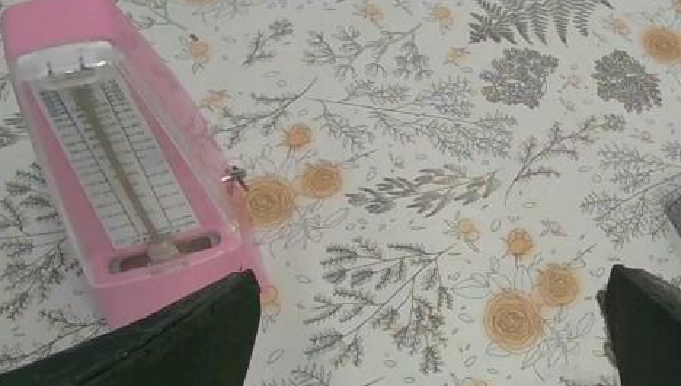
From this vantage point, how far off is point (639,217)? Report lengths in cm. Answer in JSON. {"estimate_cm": 42.6}
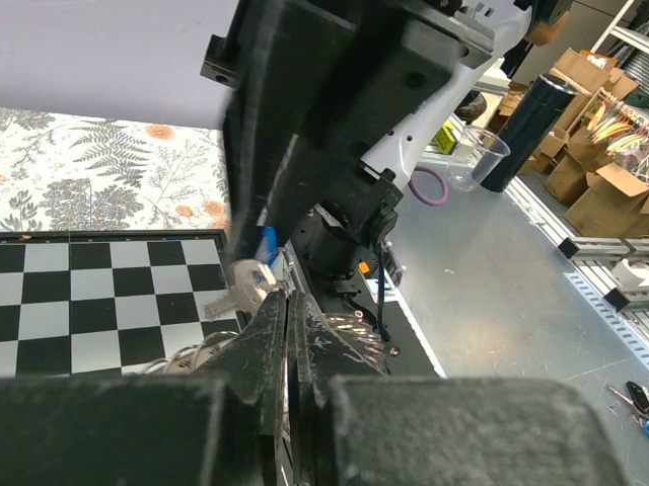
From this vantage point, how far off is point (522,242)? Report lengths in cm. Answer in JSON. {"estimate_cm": 74.5}
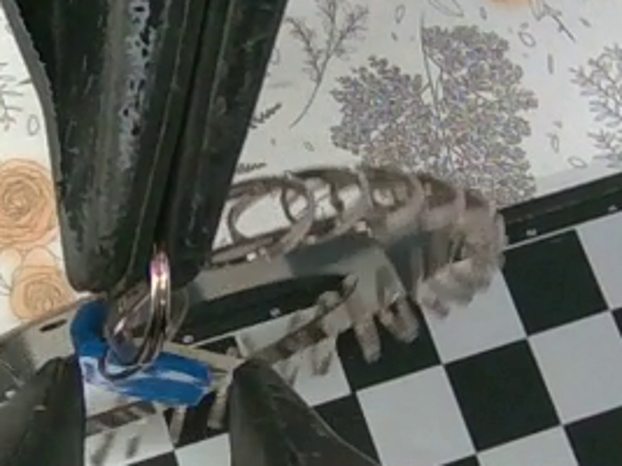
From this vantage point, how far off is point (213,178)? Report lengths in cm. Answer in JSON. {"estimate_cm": 12.5}
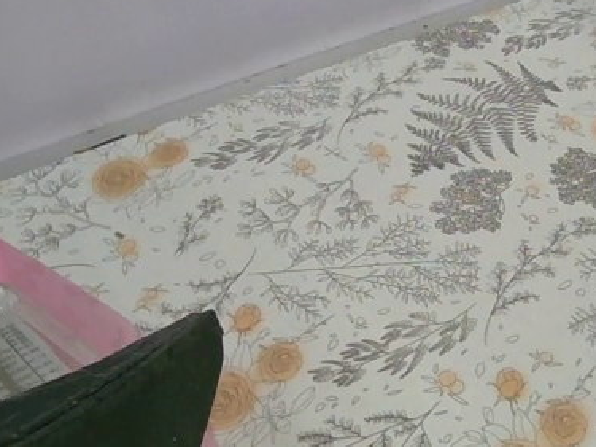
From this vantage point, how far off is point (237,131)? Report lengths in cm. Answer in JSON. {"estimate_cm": 55.7}
